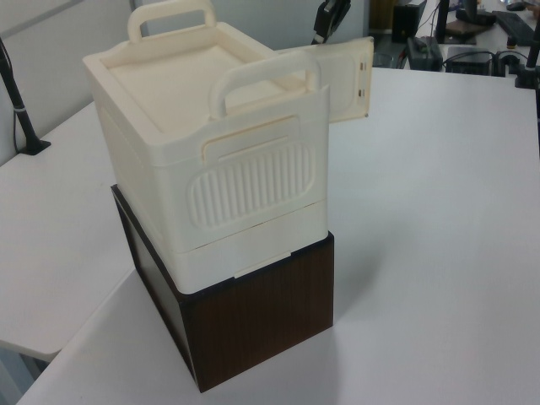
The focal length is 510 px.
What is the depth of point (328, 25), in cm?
87.8
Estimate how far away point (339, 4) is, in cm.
86.9
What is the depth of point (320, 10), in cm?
85.8
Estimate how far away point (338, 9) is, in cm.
88.4
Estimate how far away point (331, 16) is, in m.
0.856
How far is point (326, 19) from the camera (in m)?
0.868
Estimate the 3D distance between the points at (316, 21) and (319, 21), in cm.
0.6
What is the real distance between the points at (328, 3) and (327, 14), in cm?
2.1
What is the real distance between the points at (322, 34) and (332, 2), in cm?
5.9
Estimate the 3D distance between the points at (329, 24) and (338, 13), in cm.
3.2
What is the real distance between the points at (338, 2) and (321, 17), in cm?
3.7
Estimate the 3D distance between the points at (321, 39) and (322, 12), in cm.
7.1
